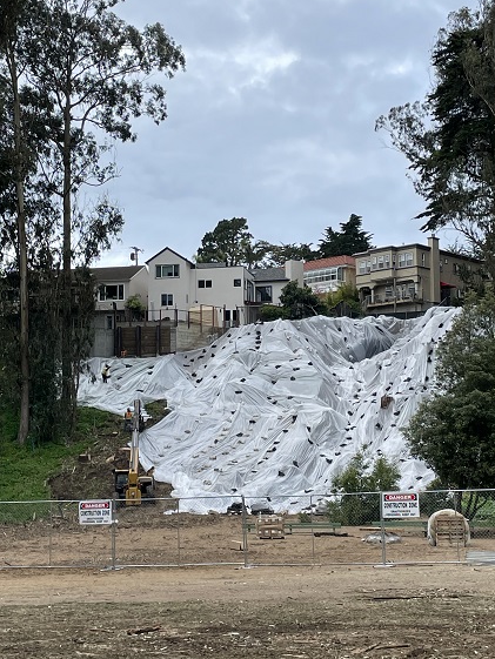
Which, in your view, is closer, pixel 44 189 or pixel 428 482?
pixel 428 482

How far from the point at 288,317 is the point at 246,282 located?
7.84 metres

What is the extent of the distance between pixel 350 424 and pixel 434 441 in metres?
15.0

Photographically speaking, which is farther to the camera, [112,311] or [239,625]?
[112,311]

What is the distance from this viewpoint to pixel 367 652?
43.0 feet

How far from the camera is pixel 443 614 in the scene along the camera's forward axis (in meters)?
16.2

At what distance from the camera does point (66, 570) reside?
25.4 m

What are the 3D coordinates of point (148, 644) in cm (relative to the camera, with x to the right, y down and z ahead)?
(-139, 445, 1419)

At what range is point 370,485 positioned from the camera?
117ft

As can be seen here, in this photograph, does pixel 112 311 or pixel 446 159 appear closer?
pixel 446 159

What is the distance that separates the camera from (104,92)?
5474 cm

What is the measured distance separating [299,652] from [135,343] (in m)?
49.2

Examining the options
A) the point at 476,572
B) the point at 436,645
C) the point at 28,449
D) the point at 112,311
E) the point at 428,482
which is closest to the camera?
the point at 436,645

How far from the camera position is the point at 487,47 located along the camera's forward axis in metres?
51.1

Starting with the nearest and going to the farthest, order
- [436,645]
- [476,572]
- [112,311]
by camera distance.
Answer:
[436,645], [476,572], [112,311]

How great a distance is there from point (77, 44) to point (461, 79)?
70.9ft

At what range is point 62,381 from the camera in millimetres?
50629

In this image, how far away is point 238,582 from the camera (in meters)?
22.1

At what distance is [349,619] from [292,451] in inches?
1117

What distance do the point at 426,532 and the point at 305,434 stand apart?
15.1m

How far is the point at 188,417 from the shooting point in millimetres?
49710

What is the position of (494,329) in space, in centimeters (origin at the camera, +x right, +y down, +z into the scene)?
(923, 0, 3731)

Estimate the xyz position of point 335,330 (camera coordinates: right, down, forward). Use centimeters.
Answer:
(523, 7, 5932)
